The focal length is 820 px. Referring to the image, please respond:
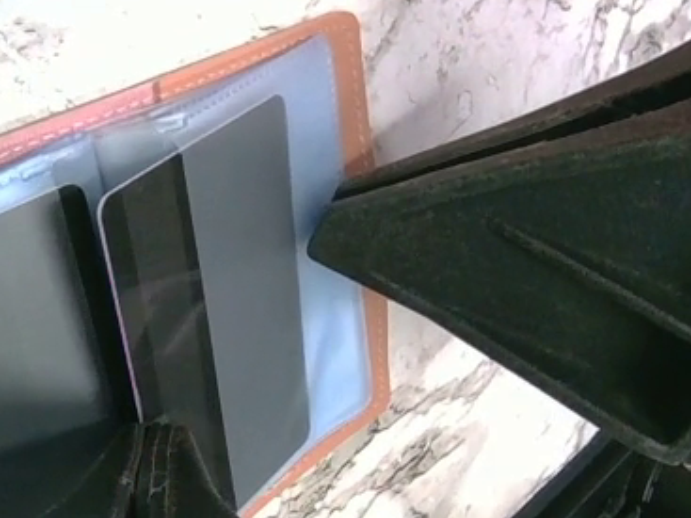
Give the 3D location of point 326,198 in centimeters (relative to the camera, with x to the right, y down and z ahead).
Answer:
(-0.5, -1.3, 18.7)

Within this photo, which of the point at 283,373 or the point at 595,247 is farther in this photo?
the point at 283,373

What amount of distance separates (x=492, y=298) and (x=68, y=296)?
0.269ft

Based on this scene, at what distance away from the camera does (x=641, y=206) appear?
0.503 ft

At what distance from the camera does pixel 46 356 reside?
0.433 ft

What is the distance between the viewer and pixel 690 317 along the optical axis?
0.16 m

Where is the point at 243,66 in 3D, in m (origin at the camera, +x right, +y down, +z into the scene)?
(-0.020, -0.037, 0.163)

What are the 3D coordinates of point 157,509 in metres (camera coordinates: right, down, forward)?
(-0.023, 0.030, 0.095)

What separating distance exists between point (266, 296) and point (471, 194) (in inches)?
1.81

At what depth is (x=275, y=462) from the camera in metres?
0.19

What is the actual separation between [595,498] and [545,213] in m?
0.24

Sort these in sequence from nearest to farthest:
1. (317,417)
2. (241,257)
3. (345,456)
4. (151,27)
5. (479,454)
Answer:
(151,27), (241,257), (317,417), (345,456), (479,454)

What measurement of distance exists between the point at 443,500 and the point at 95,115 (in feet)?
0.61

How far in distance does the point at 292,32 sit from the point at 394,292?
0.186ft

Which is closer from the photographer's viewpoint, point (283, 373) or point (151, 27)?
point (151, 27)

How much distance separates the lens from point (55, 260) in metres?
0.13

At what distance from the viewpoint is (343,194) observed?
0.18 metres

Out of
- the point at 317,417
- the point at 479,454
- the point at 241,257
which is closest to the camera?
the point at 241,257

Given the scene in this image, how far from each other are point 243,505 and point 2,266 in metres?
0.09

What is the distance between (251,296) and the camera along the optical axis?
17.0cm

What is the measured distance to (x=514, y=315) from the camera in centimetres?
16.8

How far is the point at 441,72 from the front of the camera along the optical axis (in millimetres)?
219
